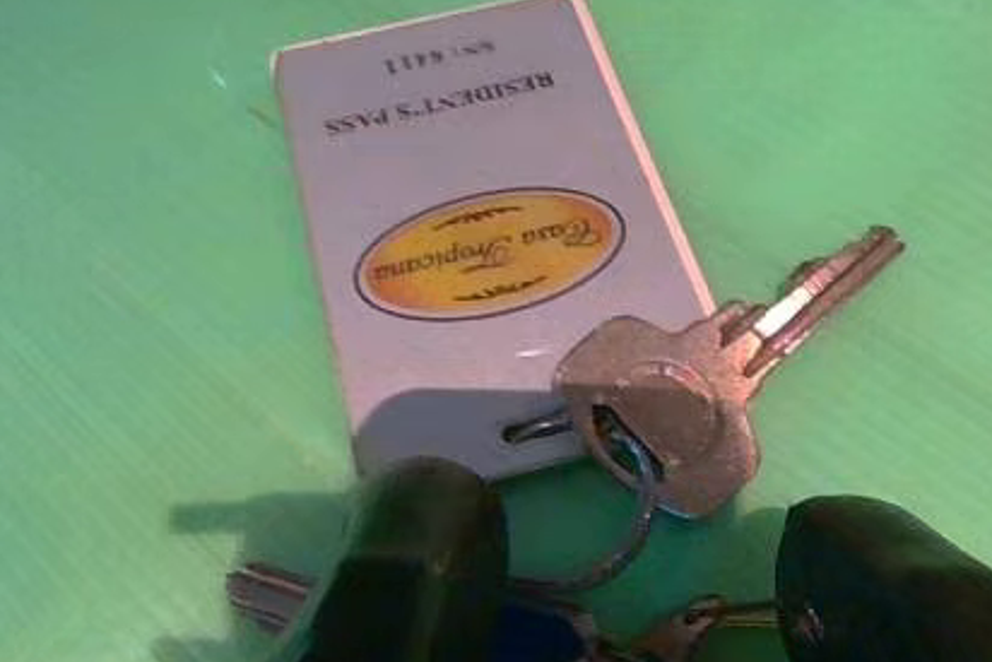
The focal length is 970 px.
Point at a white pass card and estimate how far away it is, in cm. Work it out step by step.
Pixel: (468, 222)
Endpoints: (318, 279), (666, 202)
Span in the image = √((666 − 318)² + (279 − 202)²) = 356 px
Physical span ≈ 4.9 cm
Distance = focal length × physical span ÷ span in the image = 970 × 4.9 ÷ 356 = 13.4 cm
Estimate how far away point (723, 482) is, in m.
0.116
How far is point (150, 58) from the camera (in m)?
0.159
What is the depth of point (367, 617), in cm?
7.3
